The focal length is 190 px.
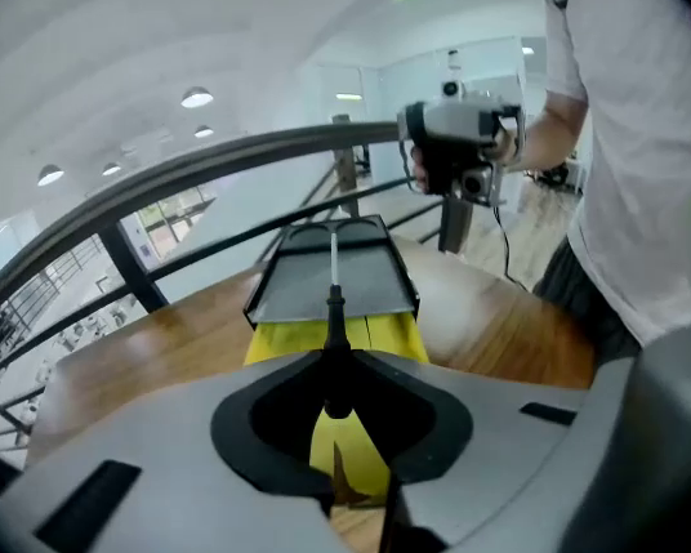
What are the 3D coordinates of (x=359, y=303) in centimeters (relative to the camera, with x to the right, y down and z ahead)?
(1.8, 3.7, 26.1)

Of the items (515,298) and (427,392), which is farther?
(515,298)

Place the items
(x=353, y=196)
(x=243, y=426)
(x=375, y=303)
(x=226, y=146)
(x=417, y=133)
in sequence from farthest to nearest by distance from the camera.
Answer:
(x=353, y=196) → (x=226, y=146) → (x=375, y=303) → (x=417, y=133) → (x=243, y=426)

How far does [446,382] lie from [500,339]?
0.258 metres

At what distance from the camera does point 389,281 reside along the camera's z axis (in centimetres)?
28.4

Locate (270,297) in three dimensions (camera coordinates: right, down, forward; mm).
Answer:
(-116, 33, 288)

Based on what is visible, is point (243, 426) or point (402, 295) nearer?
point (243, 426)

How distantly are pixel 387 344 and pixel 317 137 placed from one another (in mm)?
592

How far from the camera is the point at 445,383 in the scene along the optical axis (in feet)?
0.220

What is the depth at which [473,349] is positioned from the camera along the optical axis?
0.793 ft

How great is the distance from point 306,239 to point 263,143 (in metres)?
0.298

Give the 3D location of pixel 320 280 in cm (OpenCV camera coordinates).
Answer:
(-4.0, 0.6, 30.7)

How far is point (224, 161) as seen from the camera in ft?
1.246

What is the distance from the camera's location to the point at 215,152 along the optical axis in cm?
36.0

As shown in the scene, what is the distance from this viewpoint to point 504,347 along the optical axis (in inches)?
9.01

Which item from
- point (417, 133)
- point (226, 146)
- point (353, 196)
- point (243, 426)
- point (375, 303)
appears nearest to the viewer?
point (243, 426)

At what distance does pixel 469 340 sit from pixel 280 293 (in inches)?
11.48

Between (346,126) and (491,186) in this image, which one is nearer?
(491,186)

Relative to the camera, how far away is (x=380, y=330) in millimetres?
290

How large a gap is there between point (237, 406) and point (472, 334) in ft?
1.007

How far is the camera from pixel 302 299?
0.912 ft

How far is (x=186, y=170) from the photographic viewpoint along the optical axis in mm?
332

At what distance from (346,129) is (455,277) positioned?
579 millimetres
